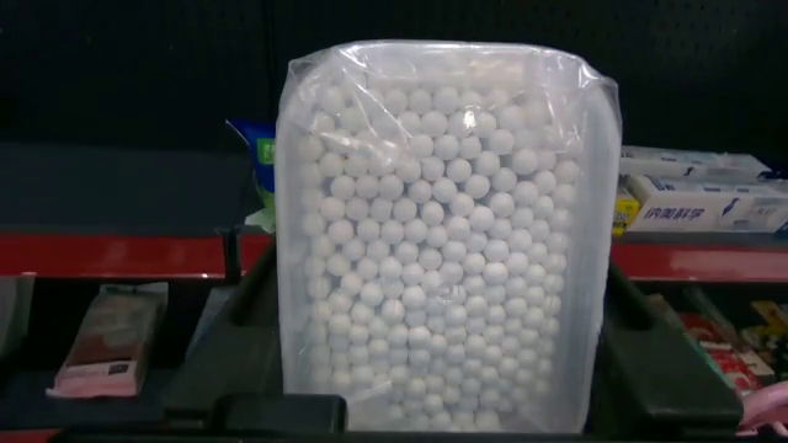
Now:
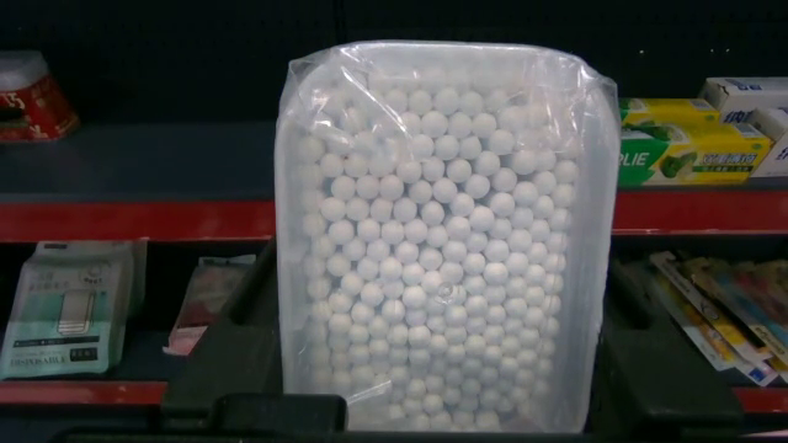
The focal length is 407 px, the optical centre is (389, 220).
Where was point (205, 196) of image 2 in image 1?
[109, 229]
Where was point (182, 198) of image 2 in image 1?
[83, 231]
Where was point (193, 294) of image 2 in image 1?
[90, 328]
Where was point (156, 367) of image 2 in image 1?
[38, 412]
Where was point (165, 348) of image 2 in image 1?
[49, 390]
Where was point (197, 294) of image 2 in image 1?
[95, 327]
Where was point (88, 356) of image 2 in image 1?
out of view
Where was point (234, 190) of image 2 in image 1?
[144, 223]
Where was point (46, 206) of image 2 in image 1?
out of view
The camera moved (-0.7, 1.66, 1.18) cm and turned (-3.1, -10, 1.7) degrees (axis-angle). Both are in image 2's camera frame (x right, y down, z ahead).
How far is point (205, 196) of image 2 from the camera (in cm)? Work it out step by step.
In image 1: (109, 229)
Lens distortion: small
With the camera's turn undone = (109, 229) rotated by (3.1, 10, -1.7) degrees = (203, 214)
Shift in y = 214 - 196 = 18 px
Pixels from centre = 214 - 220 = -6 px
Depth = (focal length * move down - pixels from centre * move ahead) / shift = (407 * 1.66 - (-6) * 1.18) / 18 = (675.62 - (-7.08)) / 18 = 682.7 / 18 = 37.9 cm
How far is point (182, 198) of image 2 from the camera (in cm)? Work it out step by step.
In image 1: (83, 231)
Lens distortion: small
With the camera's turn undone = (83, 231) rotated by (3.1, 10, -1.7) degrees = (182, 216)
Shift in y = 216 - 198 = 18 px
Pixels from centre = 216 - 220 = -4 px
Depth = (focal length * move down - pixels from centre * move ahead) / shift = (407 * 1.66 - (-4) * 1.18) / 18 = (675.62 - (-4.72)) / 18 = 680.34 / 18 = 37.8 cm
